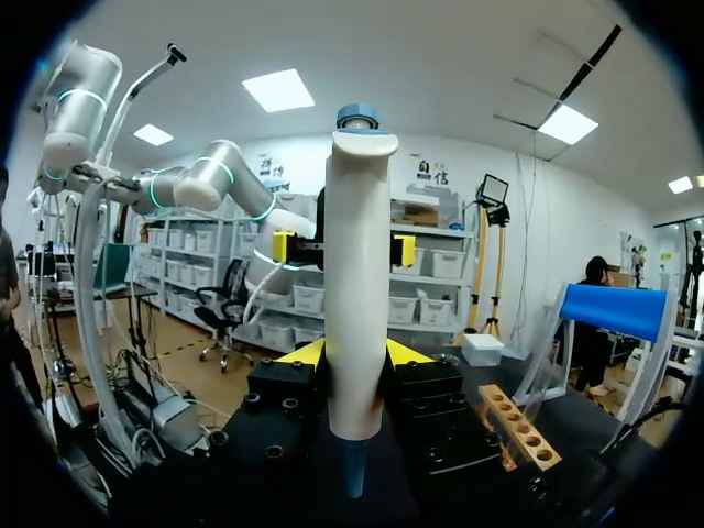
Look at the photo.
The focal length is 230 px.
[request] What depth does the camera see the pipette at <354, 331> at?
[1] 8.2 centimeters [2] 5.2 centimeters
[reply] 1
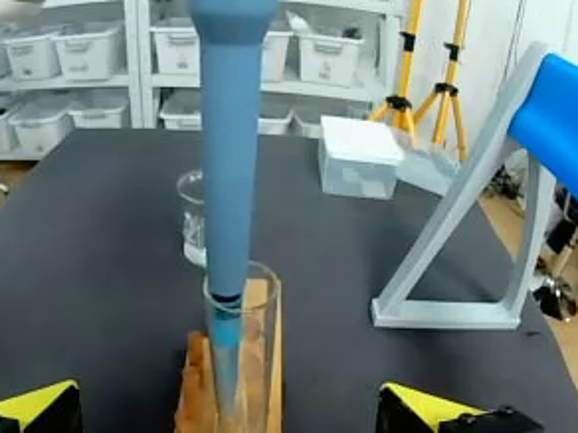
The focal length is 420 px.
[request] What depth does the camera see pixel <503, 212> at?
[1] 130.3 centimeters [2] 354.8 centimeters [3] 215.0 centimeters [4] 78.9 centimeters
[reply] 3
